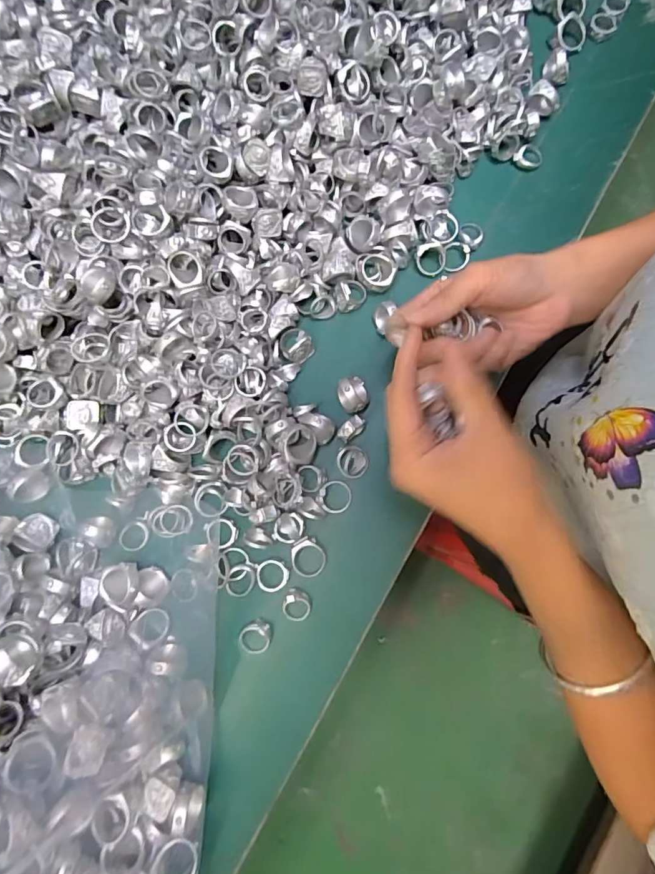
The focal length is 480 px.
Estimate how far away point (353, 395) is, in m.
0.350
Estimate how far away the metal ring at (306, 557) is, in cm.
34.5
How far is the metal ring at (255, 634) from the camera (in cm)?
33.7
